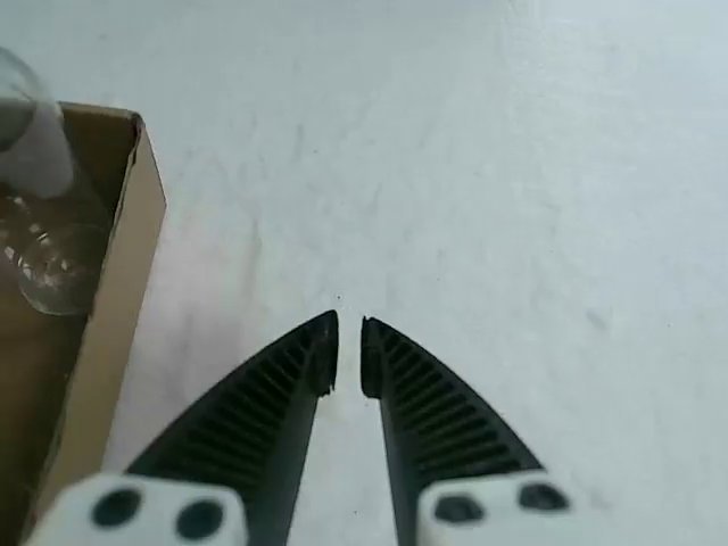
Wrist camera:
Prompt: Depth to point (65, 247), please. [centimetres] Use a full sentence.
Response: The distance from the camera to point (65, 247) is 18.9 cm.

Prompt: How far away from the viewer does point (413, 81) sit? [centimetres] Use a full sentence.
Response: The estimated depth of point (413, 81) from the camera is 29.4 cm.

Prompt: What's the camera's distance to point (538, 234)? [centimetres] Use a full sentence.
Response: From the lens, point (538, 234) is about 25.1 cm away.

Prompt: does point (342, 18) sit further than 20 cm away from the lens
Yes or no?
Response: yes

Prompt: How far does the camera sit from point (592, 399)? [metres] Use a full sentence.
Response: The distance from the camera to point (592, 399) is 0.211 m.

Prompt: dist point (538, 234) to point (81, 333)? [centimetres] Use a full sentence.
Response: The direct distance between point (538, 234) and point (81, 333) works out to 20.1 cm.

